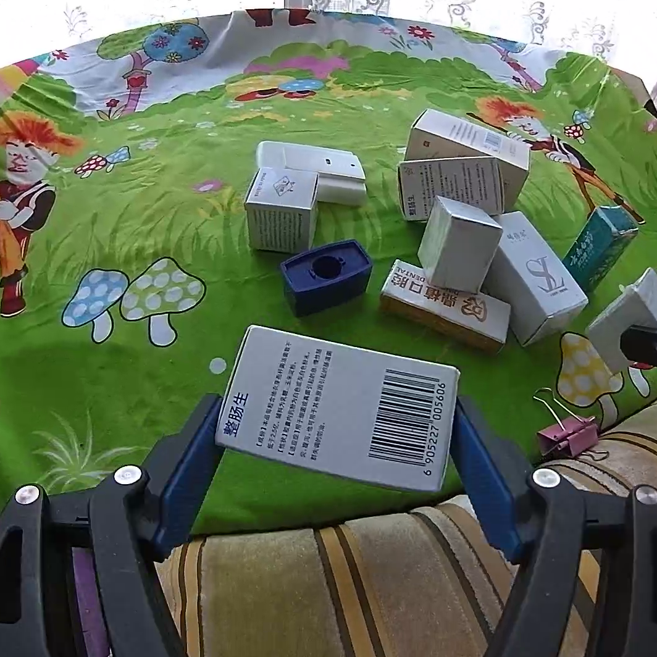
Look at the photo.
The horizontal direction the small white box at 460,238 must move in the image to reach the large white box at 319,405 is left.
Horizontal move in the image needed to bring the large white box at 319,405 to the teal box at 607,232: right.
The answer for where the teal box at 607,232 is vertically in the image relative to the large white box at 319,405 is up.
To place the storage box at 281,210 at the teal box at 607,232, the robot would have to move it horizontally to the right in the image.
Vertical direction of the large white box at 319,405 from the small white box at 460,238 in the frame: down
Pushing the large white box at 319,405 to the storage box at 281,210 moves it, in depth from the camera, farther
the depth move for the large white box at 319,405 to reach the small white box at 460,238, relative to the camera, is farther
